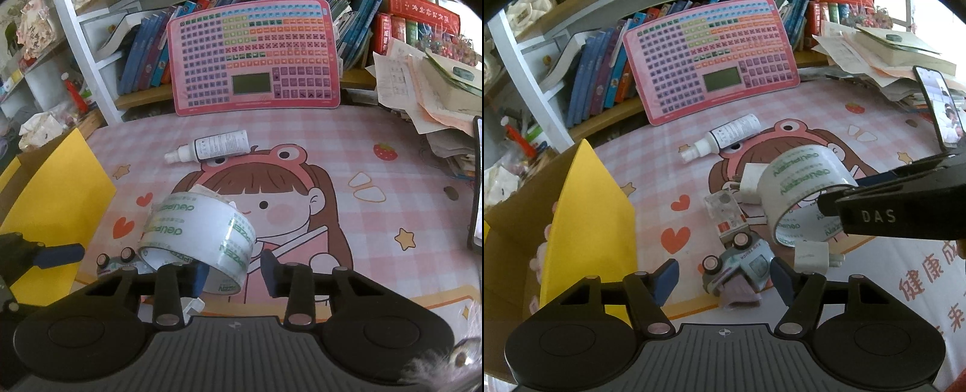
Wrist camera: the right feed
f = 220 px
**Guess how far the white spray bottle located at [725, 137] is from the lens. Report lengths in cm. Digits only.**
28.8

**If I'm looking through this camera, how far away is the yellow cardboard box located at [583, 217]? Report lengths in cm. Digits only.**
15.3

**For this image, determine the depth of the spot at [889, 126]. Report lengths in cm. Digits only.**
28.2

**Tell me how far into the scene the pink keyboard toy located at [713, 57] sits, measured from the camera. Report lengths in cm. Digits only.**
35.8

**For this image, determine the depth of the small toy car located at [740, 267]. Report lengths in cm. Digits only.**
16.1

**What's the as-the-crow-flies distance from the pink keyboard toy located at [713, 57] to the small toy car located at [740, 267]? Report lengths in cm. Digits only.**
38.4

**I need to know: is the spot at [632, 55] nearer the camera than the spot at [667, 238] is? (yes/no)**
no

**what is distance between the white spray bottle located at [725, 137] and the yellow cardboard box located at [583, 217]
Report lengths in cm. Digits only.**
20.2

